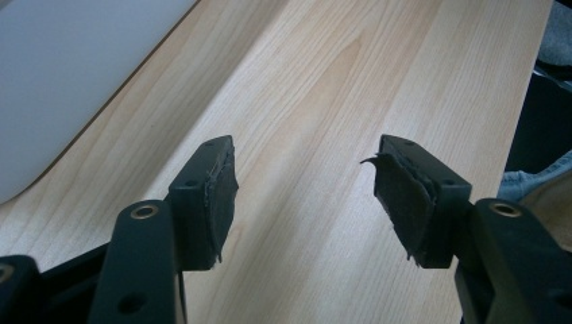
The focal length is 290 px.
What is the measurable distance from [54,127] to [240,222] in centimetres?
9.7

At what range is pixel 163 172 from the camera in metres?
0.151

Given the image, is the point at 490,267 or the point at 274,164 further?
the point at 274,164

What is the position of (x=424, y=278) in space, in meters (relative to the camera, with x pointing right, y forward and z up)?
(0.075, 0.158, -0.063)

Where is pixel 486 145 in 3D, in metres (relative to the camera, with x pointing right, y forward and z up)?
(0.130, 0.189, 0.011)

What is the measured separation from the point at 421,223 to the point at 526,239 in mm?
23

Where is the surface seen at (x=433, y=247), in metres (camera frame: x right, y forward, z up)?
(0.041, 0.081, -0.024)

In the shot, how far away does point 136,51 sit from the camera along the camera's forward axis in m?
0.161

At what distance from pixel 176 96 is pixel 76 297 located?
12.4cm

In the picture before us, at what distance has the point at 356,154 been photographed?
0.564 ft

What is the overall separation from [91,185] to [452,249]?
0.156 meters

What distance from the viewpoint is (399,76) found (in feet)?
0.633

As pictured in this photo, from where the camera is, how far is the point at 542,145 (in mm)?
288

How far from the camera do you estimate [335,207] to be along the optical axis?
0.528 ft

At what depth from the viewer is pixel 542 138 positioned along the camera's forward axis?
28.9 centimetres

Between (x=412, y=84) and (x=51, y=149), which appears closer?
(x=51, y=149)

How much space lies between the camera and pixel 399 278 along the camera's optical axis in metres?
0.155

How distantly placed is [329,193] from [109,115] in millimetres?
125

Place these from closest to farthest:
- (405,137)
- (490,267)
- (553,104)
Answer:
(490,267)
(405,137)
(553,104)

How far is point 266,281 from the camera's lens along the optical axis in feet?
0.473

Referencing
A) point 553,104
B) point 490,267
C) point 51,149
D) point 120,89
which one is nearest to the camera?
point 490,267

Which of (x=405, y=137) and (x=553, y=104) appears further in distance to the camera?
(x=553, y=104)

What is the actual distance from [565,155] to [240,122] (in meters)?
0.314
